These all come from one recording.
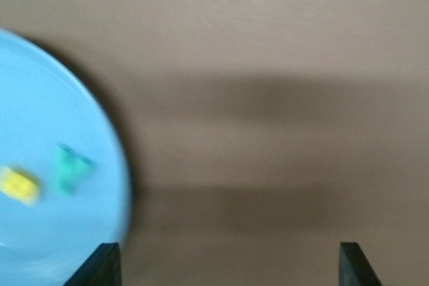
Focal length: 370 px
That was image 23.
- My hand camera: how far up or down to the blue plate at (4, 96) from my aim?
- up 6.4 cm
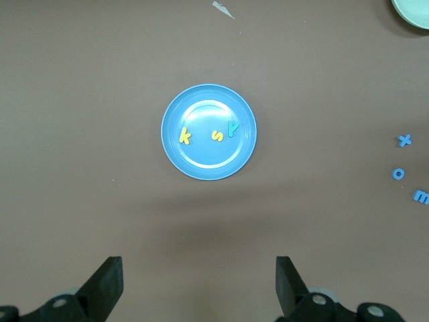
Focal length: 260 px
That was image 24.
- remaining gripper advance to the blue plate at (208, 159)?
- 40.0 cm
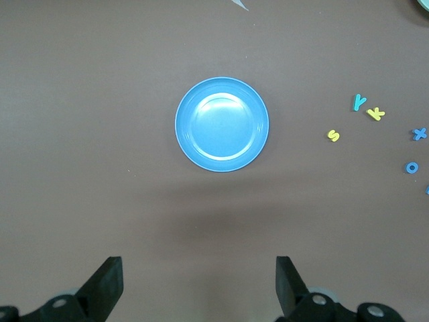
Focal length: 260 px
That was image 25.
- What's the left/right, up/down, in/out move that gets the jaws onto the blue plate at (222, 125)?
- right 2.2 cm, up 11.1 cm, forward 41.0 cm
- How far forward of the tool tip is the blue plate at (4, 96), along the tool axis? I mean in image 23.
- 8.8 cm
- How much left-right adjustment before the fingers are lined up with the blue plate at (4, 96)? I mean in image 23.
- left 15.8 cm
